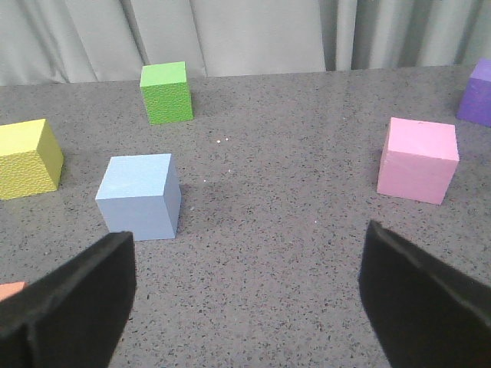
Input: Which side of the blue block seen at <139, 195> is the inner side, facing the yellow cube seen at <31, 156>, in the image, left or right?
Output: Left
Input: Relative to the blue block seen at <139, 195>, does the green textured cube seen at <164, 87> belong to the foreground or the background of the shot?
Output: The background
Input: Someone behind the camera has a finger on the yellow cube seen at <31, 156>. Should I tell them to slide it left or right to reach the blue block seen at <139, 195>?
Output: Right
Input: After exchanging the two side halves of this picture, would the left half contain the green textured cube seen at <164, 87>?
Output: No
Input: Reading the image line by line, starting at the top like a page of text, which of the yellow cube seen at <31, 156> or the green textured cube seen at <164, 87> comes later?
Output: The yellow cube
